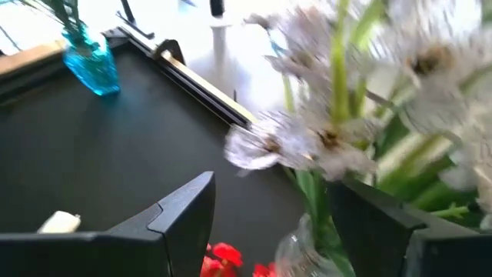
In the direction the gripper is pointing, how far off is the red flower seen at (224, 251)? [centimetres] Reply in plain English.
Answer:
Looking down the gripper's axis, the fingertips are behind the red flower seen at (224, 251) by 13.5 cm.
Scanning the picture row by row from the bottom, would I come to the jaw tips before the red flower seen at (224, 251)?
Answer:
No.
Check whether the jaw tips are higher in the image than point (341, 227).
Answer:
Yes.
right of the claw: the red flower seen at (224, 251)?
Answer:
no
